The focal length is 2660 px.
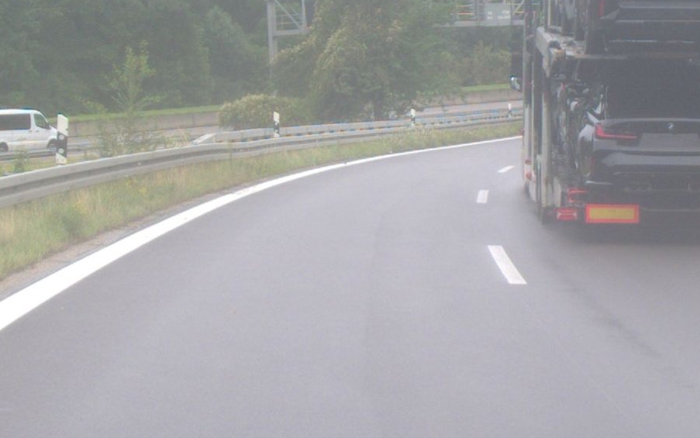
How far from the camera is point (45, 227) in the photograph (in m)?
25.9

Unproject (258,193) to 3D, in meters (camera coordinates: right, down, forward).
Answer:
(-1.46, -0.41, 42.44)

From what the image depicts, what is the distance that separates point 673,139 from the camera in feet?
91.8

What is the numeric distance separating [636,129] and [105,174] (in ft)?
22.9

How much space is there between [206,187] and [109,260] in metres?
15.5

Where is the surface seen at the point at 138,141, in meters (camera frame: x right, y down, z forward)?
(-3.10, -1.12, 38.83)

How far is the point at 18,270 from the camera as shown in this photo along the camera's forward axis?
21.8 metres

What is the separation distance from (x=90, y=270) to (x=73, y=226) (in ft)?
9.47

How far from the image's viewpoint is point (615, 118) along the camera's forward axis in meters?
28.1

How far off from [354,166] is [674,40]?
3279 cm

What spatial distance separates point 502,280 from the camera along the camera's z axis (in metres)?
23.7

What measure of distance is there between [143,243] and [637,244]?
5.20 meters

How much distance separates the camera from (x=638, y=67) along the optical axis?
91.7ft

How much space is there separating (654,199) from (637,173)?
339 millimetres

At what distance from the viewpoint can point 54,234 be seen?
25.3 meters

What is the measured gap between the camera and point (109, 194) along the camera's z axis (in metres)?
31.5

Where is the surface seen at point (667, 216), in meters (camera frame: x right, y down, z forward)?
(3.31, -0.03, 27.91)

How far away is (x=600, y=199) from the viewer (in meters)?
28.5
